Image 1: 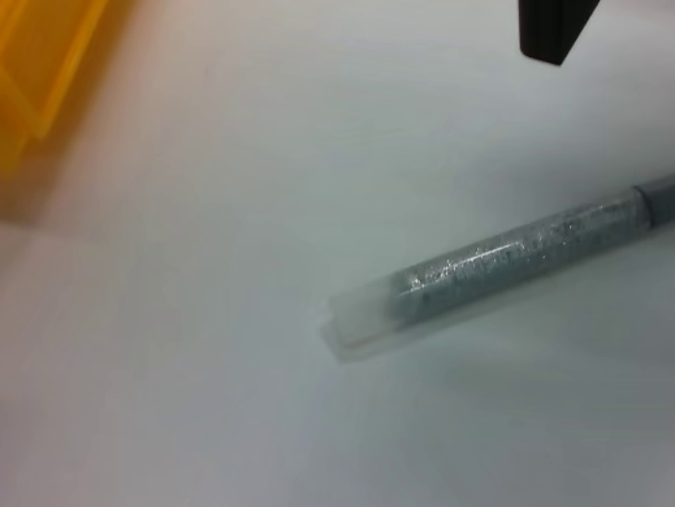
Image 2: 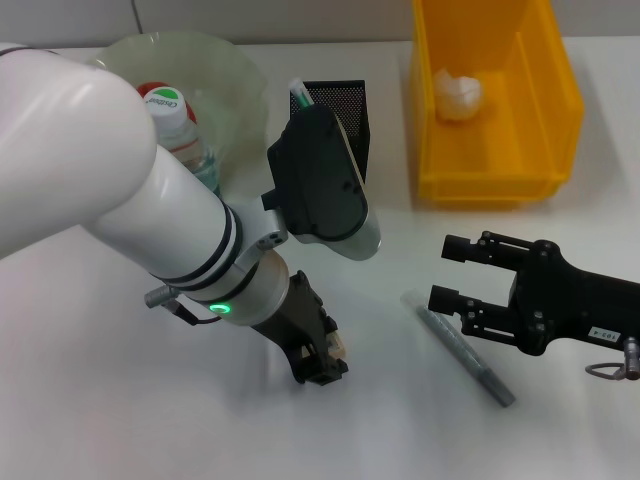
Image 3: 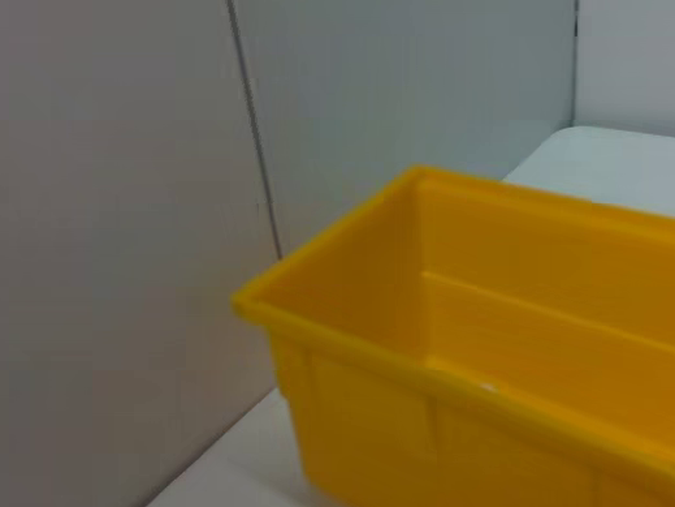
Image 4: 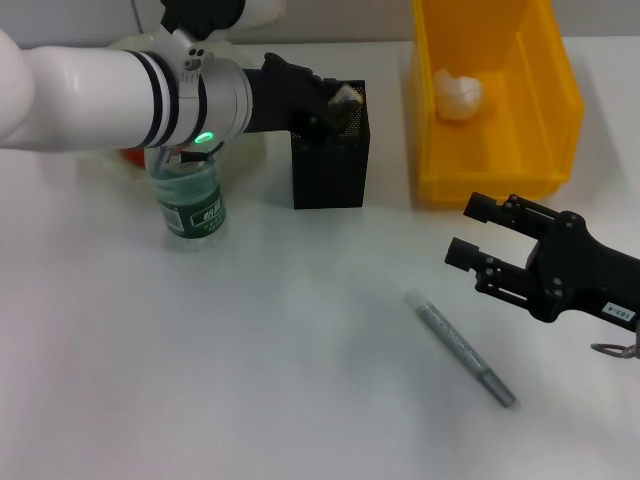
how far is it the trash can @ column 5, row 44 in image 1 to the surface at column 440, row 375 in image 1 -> 144 millimeters
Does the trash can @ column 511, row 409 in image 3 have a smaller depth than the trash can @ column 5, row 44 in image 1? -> no
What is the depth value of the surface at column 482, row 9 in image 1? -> 285 millimeters
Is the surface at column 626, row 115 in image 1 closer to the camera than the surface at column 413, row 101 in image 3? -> yes
